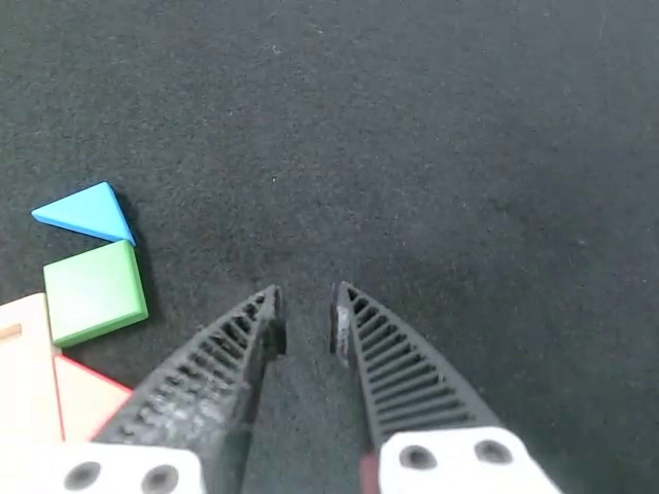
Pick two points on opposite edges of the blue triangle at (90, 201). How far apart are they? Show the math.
Physical size ≈ 2.2 cm
Endpoints: (82, 233), (95, 185)
Apparent size = √((95 − 82)² + (233 − 185)²) = 50 px
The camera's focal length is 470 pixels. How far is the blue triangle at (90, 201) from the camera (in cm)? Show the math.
Depth = focal length × physical size ÷ apparent size = 470 × 2.2 ÷ 50 = 20.7 cm
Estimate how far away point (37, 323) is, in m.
0.184
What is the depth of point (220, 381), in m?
0.094
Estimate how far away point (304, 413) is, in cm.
17.1
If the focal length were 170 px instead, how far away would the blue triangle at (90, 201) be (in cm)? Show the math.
Depth = focal length × physical size ÷ apparent size = 170 × 2.2 ÷ 50 = 7.5 cm
